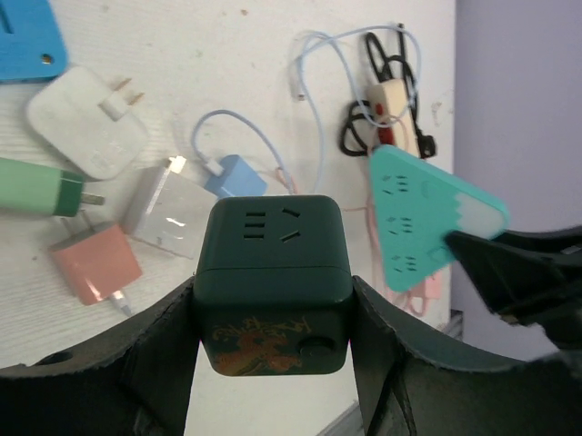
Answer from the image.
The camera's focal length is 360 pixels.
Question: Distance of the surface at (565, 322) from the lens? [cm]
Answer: approx. 30.5 centimeters

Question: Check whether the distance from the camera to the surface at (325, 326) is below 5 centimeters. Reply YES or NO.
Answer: NO

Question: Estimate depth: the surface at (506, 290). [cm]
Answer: approx. 31.1 centimeters

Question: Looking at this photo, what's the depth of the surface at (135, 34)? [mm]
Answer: approx. 261 millimeters

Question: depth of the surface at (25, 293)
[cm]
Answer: approx. 22.3 centimeters

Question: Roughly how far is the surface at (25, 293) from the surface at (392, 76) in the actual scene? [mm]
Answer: approx. 462 millimeters

